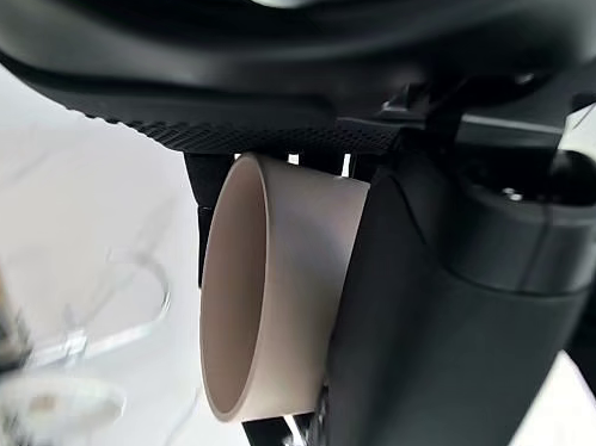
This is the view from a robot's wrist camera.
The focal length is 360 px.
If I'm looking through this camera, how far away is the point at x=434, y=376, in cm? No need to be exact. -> 7
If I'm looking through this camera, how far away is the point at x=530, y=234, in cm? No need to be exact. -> 5
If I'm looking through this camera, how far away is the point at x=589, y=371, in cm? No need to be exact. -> 9
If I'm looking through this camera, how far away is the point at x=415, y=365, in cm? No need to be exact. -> 7
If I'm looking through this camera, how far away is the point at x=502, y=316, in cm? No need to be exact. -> 6
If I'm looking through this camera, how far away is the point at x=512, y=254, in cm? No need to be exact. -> 6
